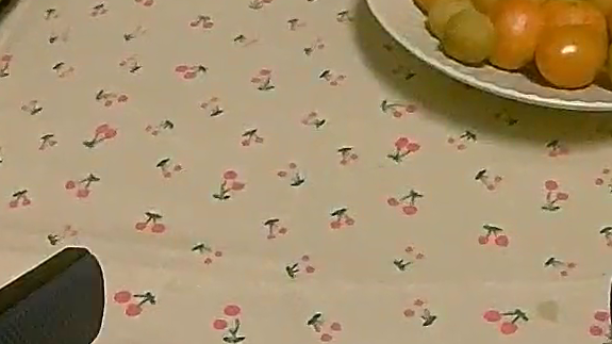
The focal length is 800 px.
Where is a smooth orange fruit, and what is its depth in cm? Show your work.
Pixel: (567, 53)
Endpoints: (534, 56), (605, 56)
Apparent size = 605 - 534 = 71 px
True size ≈ 3.5 cm
Depth = focal length * true size / apparent size = 800 * 3.5 / 71 = 39.4 cm
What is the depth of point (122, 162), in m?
0.371
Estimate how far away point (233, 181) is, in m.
0.365
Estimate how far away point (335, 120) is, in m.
0.400
